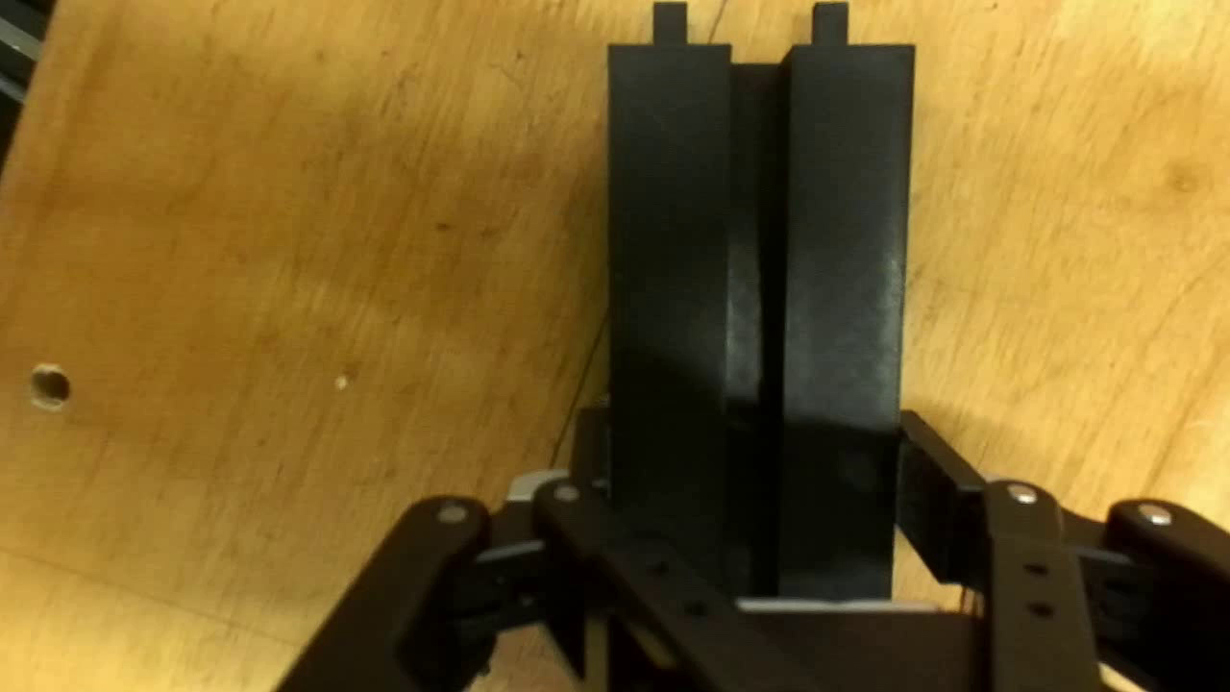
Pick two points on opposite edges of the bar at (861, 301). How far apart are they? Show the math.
Actual size ≈ 2.5 cm
Edge pixels: (785, 301), (904, 302)
Apparent size = √((904 - 785)² + (302 - 301)²) = 119 px
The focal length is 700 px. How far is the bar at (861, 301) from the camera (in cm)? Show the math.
Distance = focal length · actual size / apparent size = 700 · 2.5 / 119 = 14.7 cm
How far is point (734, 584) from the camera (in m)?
0.169
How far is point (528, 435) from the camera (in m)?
0.172
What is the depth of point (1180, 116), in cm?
17.3
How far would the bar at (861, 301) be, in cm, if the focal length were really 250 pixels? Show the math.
Distance = focal length · actual size / apparent size = 250 · 2.5 / 119 = 5.3 cm
